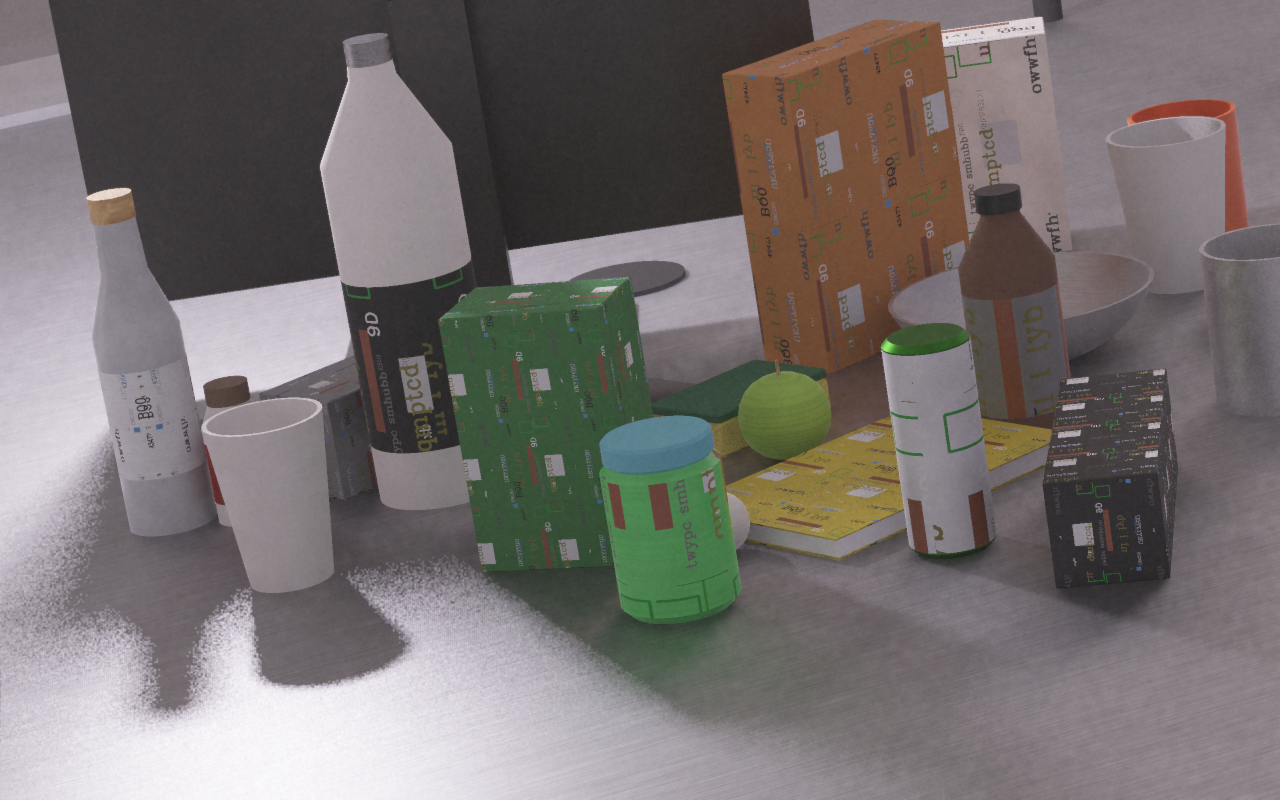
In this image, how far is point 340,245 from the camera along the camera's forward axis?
2502mm

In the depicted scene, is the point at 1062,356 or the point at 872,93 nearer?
the point at 1062,356

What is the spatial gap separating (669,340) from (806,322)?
7.07 inches

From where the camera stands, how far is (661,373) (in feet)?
9.05

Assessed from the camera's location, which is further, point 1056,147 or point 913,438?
point 1056,147

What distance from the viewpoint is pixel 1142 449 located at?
2.21 metres

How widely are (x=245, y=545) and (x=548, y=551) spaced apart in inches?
7.74

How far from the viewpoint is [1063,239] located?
290.8 centimetres

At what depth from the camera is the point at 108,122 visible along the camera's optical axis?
112.06 inches

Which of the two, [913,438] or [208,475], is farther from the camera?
[208,475]

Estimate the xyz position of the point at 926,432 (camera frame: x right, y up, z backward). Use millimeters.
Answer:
(169, -19, -2252)

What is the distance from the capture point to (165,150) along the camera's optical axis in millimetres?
2852

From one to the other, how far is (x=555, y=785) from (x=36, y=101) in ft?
7.32

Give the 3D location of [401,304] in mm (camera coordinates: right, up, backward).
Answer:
(-156, 62, -2491)

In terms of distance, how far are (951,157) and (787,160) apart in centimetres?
15.8

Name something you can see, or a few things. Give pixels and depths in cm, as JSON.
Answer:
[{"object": "cup", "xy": [275, 490], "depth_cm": 238.5}, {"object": "bottle", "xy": [146, 381], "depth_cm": 253.7}]

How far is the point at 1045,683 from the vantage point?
206.0cm

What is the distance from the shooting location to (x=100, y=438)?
2825 millimetres
